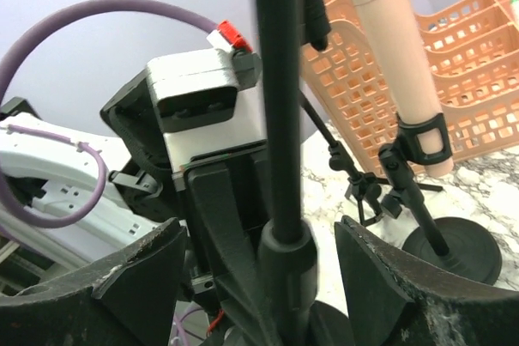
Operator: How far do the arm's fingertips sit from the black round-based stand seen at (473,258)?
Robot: ~33.0 cm
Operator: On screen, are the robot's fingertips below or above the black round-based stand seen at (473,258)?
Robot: above
